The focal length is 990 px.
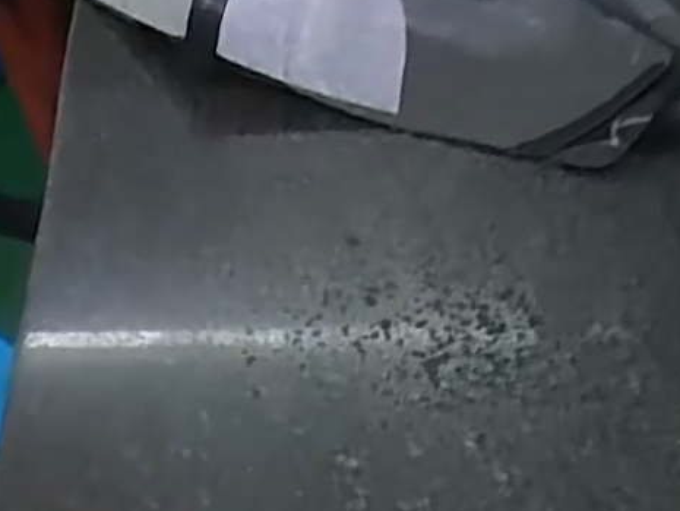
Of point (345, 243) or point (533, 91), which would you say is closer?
point (345, 243)

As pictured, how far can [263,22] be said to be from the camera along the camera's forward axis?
1.213 ft

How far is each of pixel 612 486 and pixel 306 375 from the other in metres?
0.09

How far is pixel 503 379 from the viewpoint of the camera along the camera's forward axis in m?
0.30

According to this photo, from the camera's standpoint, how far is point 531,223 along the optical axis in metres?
0.34

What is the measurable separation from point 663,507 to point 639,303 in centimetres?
6.7

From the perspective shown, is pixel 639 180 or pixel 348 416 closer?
pixel 348 416

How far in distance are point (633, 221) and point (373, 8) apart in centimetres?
11.8

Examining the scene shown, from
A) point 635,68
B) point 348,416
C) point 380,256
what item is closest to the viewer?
point 348,416

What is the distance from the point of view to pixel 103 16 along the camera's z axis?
0.43m

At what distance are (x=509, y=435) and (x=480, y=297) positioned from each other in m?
0.05

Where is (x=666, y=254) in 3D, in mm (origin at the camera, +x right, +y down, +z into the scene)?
(103, 0, 327)

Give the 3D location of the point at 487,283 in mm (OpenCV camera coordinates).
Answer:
(46, 9, 317)

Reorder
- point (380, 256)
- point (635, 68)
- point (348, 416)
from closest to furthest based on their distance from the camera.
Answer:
1. point (348, 416)
2. point (380, 256)
3. point (635, 68)

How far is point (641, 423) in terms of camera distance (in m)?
0.29

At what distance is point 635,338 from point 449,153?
0.334ft

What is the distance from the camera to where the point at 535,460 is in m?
0.28

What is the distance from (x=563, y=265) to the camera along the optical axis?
32.2cm

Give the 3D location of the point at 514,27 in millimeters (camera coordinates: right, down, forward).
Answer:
(63, -83, 371)

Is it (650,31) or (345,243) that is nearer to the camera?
(345,243)

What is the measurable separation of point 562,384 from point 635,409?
21 millimetres

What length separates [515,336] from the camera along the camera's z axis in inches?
11.98

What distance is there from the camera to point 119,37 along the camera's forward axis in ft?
1.37
